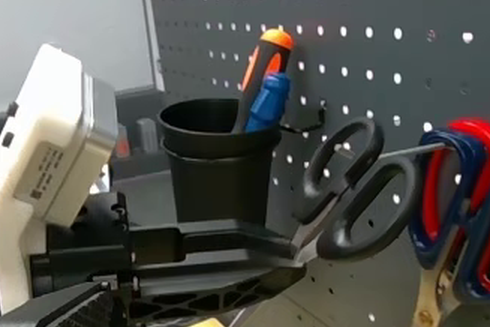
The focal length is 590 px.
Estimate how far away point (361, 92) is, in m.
0.338
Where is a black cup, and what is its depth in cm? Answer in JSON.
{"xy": [219, 167], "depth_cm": 36.2}
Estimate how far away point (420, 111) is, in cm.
30.0
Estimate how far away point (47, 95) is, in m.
0.170
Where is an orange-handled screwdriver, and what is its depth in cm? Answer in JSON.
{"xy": [270, 57], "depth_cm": 37.4}
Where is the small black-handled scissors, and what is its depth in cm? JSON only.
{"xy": [330, 207], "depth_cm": 23.7}
